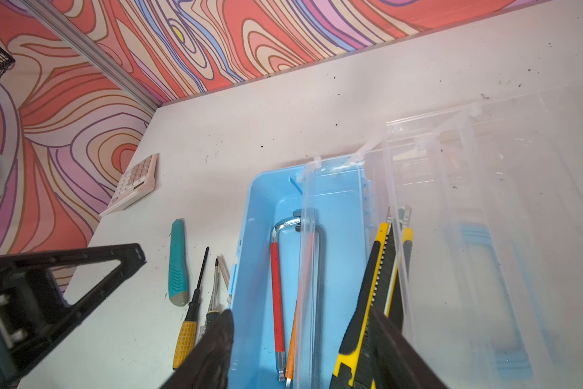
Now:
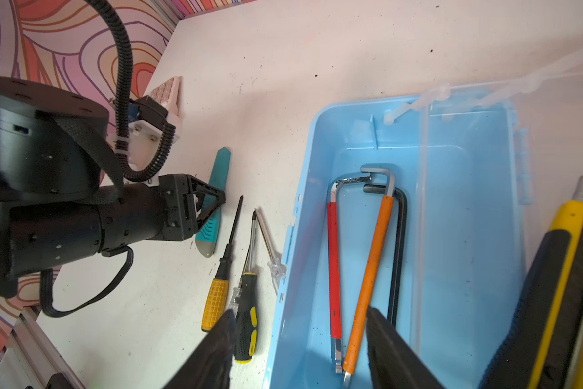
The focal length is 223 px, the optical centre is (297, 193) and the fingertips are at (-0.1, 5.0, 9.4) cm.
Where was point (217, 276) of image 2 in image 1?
[186, 319]
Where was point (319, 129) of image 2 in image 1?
[255, 190]
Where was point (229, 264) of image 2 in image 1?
[197, 307]
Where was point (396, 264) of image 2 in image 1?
[319, 283]
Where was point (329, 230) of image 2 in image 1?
[272, 264]
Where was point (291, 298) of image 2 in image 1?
[243, 322]
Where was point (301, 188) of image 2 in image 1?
[242, 235]
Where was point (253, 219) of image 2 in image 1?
[216, 265]
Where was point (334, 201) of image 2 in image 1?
[275, 241]
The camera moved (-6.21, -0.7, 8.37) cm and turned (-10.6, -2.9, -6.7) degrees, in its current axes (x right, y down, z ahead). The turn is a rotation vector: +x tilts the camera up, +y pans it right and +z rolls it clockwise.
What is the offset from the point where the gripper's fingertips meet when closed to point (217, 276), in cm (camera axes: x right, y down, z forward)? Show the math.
Same point in image 1: (186, 319)
Lens distortion: small
With the camera's turn undone = (186, 319) rotated by (10.6, 2.9, 6.7) degrees = (197, 256)
Parallax in x = 197 - 217 = -20 px
Pixels from centre = 197 - 297 = -100 px
Depth = (focal length × move right - pixels from centre × move ahead) / parallax = (223 × (-6.21) - (-100) × 8.37) / (-20) = (-1384.83 - (-837)) / (-20) = -547.83 / (-20) = 27.4 cm
Right of the camera ≈ -9.9 cm
Down from the camera ≈ 9.5 cm
From the fingertips = (right, down, depth) - fingertips = (-9.9, 9.5, 27.4) - (-0.1, 5.0, 9.4) = (-9.8, 4.5, 18.0) cm
Between the fingers? no
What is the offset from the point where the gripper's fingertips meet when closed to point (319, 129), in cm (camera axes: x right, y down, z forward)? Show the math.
Same point in image 1: (255, 190)
Lens distortion: small
With the camera's turn undone = (255, 190) rotated by (10.6, 2.9, 6.7) degrees = (269, 144)
Parallax in x = 269 - 319 = -50 px
Pixels from centre = 269 - 297 = -28 px
Depth = (focal length × move right - pixels from centre × move ahead) / parallax = (223 × (-6.21) - (-28) × 8.37) / (-50) = (-1384.83 - (-234.36)) / (-50) = -1150.47 / (-50) = 23.0 cm
Right of the camera ≈ 2.3 cm
Down from the camera ≈ -6.3 cm
From the fingertips = (right, down, depth) - fingertips = (2.3, -6.3, 23.0) - (-0.1, 5.0, 9.4) = (2.4, -11.3, 13.6) cm
Between the fingers? no
